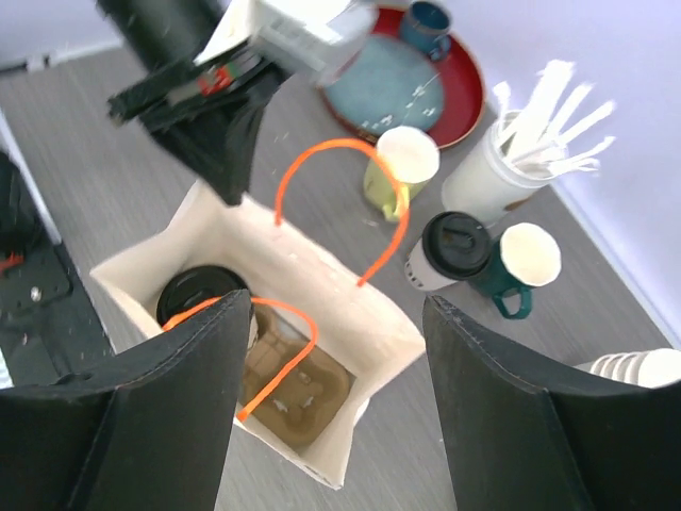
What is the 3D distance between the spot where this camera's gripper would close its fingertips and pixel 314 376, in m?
0.36

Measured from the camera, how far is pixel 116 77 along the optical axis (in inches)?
24.17

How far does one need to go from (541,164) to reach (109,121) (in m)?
0.58

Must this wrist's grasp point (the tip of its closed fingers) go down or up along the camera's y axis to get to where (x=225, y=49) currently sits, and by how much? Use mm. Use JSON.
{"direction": "up", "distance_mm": 113}

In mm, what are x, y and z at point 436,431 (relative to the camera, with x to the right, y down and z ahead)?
(122, 228, 536)

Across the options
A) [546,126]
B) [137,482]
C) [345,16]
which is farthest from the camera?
[546,126]

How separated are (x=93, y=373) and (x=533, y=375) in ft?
0.27

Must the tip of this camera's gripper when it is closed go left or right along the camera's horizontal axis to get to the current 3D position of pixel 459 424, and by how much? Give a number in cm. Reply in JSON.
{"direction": "right", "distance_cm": 3.2}

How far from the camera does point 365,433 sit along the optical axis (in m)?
0.52

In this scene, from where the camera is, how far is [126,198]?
0.56m

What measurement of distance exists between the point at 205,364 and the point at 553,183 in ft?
2.50

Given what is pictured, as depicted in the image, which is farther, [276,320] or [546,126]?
[546,126]

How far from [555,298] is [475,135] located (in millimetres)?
301

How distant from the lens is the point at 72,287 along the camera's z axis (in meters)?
0.50

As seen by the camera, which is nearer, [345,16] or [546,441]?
[546,441]

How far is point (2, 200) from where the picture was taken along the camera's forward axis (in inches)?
16.15

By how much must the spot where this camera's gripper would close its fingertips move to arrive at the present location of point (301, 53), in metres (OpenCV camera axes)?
(-0.015, -0.106, 0.031)

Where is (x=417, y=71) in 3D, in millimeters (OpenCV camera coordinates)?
(129, -313, 708)

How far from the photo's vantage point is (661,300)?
0.68 m

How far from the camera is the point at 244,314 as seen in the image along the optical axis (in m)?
0.14

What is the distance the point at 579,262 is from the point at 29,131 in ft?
2.75

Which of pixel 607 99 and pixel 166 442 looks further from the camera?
pixel 607 99

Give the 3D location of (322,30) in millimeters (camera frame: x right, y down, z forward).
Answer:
(-8, -92, 169)

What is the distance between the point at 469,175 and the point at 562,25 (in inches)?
11.03

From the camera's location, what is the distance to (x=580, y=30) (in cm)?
59.9

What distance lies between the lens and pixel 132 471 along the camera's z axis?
0.07 metres

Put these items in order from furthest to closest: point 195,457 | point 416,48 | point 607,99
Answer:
point 416,48 > point 607,99 > point 195,457
